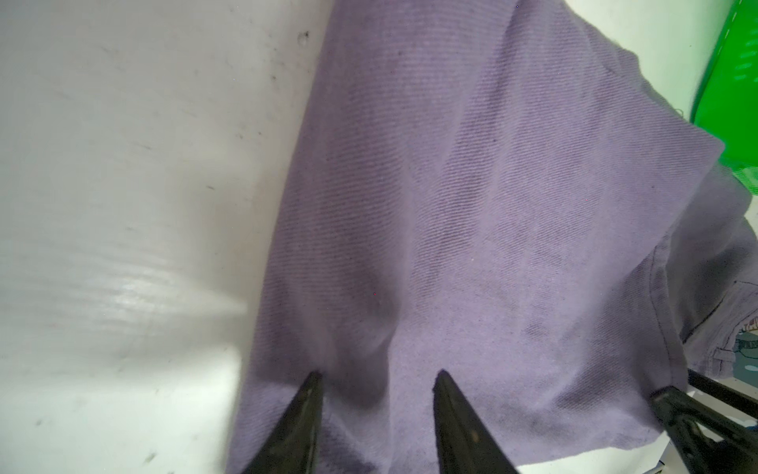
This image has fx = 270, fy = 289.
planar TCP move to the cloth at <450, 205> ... 1.2 inches to the right / 1.9 inches up.
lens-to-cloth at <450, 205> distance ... 4.3 inches.
